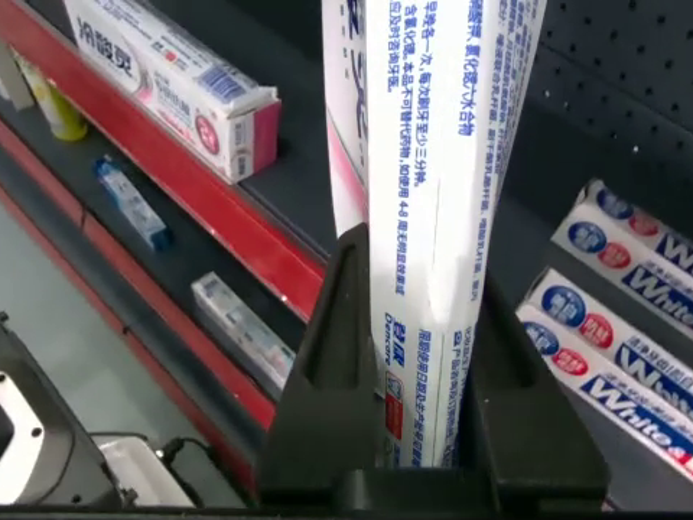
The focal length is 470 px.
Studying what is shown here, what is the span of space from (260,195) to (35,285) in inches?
50.85

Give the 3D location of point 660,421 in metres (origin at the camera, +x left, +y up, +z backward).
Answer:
(-0.173, -0.089, -0.249)

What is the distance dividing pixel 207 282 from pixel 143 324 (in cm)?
58.4

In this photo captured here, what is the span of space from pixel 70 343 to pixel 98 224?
0.597 meters

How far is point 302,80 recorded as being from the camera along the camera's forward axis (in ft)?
1.401

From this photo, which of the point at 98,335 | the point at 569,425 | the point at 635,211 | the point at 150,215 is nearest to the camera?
the point at 569,425

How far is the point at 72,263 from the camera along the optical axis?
129.6 cm

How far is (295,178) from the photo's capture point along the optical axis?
1.163 ft

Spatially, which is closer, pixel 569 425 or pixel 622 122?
pixel 569 425

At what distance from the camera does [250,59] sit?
1.440ft

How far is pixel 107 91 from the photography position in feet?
1.299

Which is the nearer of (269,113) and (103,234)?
(269,113)

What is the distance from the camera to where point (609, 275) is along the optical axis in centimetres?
32.9

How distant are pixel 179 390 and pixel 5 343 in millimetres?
752

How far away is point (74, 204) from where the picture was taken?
0.874m

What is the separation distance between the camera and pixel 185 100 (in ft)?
1.055

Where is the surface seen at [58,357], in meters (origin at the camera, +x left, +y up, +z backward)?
(0.744, -0.253, -1.254)

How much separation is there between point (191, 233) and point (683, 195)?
0.717 meters

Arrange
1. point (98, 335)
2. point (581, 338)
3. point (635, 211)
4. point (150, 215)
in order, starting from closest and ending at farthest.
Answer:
point (581, 338) → point (635, 211) → point (150, 215) → point (98, 335)

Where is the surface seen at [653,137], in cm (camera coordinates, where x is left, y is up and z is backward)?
(-26.7, 10.6, -39.2)

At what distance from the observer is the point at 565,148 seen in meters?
0.415

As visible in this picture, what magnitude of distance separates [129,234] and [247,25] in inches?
19.10

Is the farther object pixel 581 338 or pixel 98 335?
pixel 98 335
